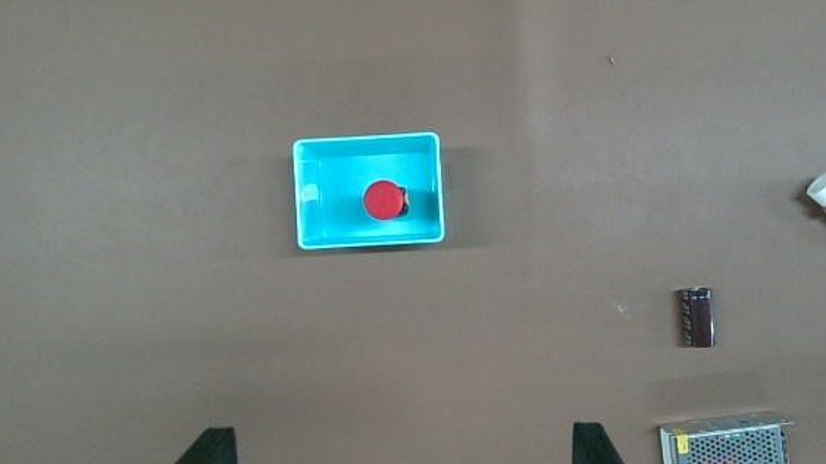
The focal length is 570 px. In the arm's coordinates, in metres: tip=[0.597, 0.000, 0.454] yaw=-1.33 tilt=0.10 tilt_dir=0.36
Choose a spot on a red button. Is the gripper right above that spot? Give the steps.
Red button: at (385, 198)
Where the gripper would land: (441, 285)
Error right in the picture ≈ -0.050 m
Error up in the picture ≈ 0.093 m
Picture right, in the arm's axes = (cos(yaw), sin(yaw)) = (cos(-1.33), sin(-1.33)) = (0.238, -0.971)
Picture up, in the arm's axes = (-sin(yaw), cos(yaw)) = (0.971, 0.238)
Move = error right × picture right + error up × picture up = -0.050 × (0.238, -0.971) + 0.093 × (0.971, 0.238) = (0.078, 0.071) m
Target = tip + move = (0.597, 0.000) + (0.078, 0.071) = (0.675, 0.071) m
Distance to move = √(0.078² + 0.071²) = 0.105 m
Lined up (within 0.02 m)? 0.105 ≥ 0.02, so no
